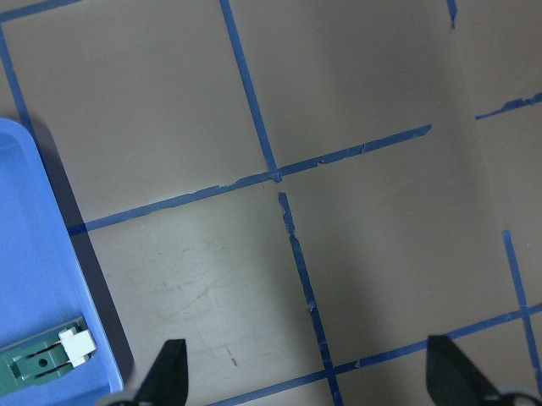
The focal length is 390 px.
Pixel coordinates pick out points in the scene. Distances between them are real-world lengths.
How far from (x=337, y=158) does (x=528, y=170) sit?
22.3 cm

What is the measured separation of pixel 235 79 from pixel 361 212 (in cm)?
20.3

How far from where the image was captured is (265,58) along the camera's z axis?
0.43 m

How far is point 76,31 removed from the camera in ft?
1.36

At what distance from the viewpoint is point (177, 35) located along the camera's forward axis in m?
0.42

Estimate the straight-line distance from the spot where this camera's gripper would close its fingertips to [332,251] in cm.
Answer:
29.1

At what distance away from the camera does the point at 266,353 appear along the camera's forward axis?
449 mm

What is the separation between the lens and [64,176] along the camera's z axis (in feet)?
1.39

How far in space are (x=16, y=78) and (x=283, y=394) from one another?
0.46 metres

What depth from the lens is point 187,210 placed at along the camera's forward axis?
0.43 m

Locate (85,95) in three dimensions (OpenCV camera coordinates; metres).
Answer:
(-0.202, -0.117, 0.420)

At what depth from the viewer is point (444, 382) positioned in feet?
0.43

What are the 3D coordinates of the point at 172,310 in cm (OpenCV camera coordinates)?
(-11.3, 11.9, 44.0)

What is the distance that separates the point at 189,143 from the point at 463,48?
324 millimetres

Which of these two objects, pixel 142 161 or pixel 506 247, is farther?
pixel 506 247

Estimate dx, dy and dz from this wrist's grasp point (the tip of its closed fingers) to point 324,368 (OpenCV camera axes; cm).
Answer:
(4.7, 13.2, 29.4)

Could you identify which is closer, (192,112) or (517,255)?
(192,112)

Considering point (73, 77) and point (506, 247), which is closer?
point (73, 77)

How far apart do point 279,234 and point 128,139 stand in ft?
0.64

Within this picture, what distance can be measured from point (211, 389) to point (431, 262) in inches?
11.48

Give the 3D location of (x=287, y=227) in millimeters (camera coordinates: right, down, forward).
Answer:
(16, 26, 441)

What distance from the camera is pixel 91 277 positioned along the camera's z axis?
1.419 feet

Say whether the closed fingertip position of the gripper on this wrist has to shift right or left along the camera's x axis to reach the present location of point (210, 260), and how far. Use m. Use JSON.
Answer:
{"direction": "left", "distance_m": 0.083}

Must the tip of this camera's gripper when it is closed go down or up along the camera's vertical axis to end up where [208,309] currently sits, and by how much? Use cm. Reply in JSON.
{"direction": "down", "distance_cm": 6.1}

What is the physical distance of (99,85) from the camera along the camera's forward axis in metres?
0.42
